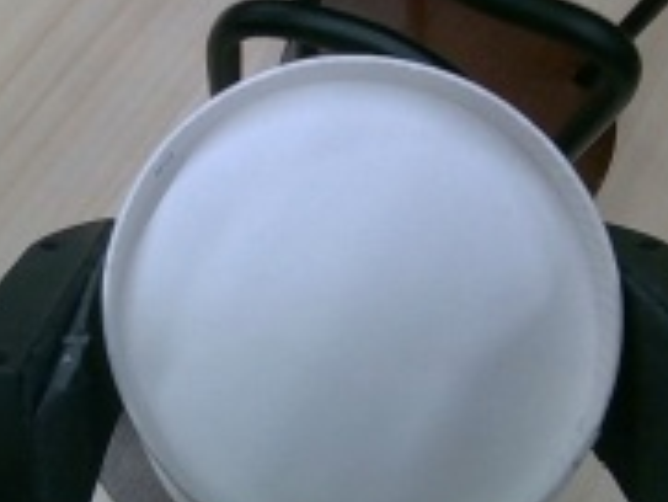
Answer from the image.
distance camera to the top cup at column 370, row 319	8.1 centimeters
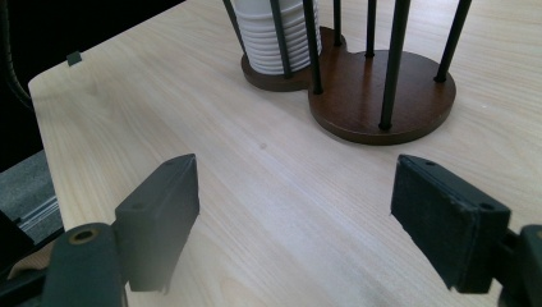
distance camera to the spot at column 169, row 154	23.4 centimeters
